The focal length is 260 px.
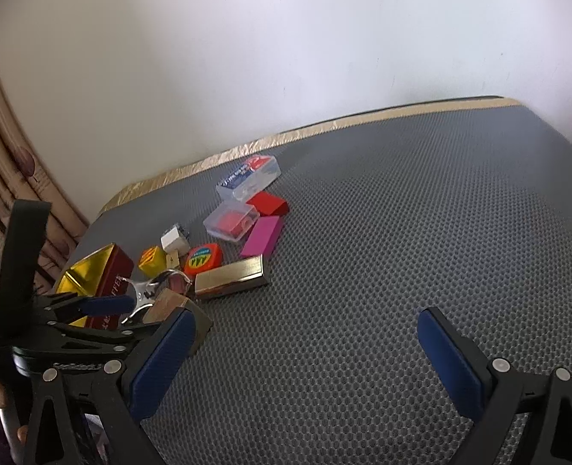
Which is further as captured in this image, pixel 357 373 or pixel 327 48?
pixel 327 48

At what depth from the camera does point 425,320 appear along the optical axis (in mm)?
93

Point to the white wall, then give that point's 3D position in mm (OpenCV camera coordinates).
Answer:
(308,49), at (34, -344, 407)

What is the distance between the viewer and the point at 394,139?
347mm

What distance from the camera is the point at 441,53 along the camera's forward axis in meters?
0.352

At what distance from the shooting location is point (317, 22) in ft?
1.197

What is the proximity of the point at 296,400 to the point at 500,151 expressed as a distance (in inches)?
14.29

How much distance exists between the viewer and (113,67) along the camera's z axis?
43.7 centimetres

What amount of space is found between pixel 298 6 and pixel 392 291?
48.5cm

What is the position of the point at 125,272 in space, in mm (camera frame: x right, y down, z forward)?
(-253, 63, 356)

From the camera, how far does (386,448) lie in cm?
11.3

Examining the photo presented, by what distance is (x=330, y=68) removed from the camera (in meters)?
0.429

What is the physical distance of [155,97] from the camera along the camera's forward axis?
50.1 centimetres

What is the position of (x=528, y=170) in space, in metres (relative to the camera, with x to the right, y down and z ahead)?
(0.285, -0.075, 0.207)

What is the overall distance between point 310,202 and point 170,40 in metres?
0.465

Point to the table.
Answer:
(436, 219)

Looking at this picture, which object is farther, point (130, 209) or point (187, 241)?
point (130, 209)

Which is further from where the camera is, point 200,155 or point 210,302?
point 200,155

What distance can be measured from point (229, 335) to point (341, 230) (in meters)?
0.148
